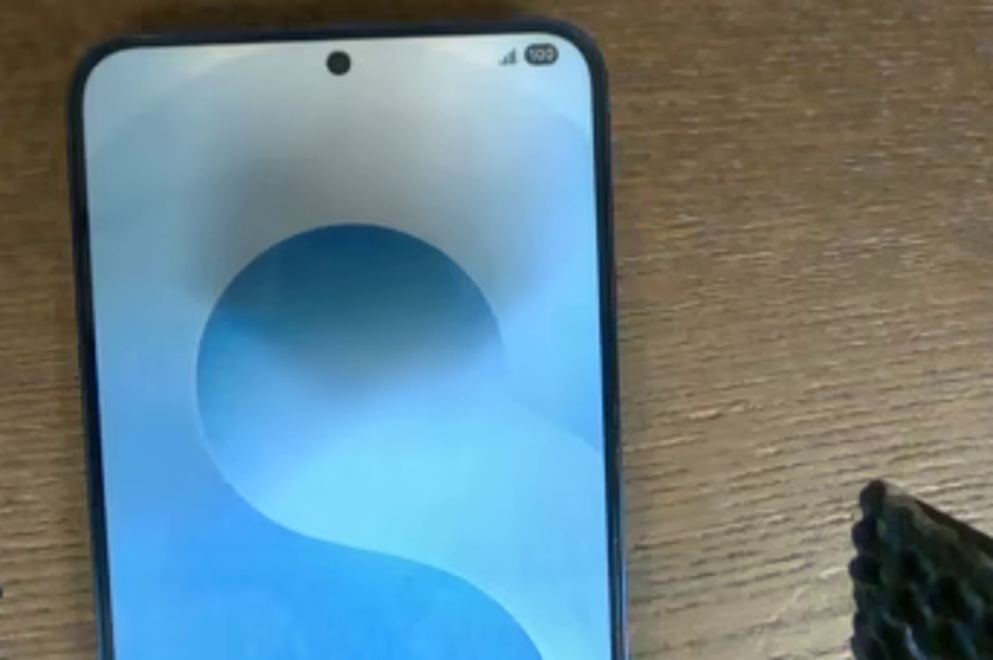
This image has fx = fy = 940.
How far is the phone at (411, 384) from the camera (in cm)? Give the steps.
True size ≈ 7.5 cm
Opposite edges: (85, 396), (615, 377)
Size in pixels = √((615 − 85)² + (396 − 377)²) = 530 px
Depth = focal length × true size ÷ size in pixels = 940 × 7.5 ÷ 530 = 13.3 cm
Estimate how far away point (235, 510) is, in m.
0.134
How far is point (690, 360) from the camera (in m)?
0.149
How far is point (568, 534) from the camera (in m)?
0.136
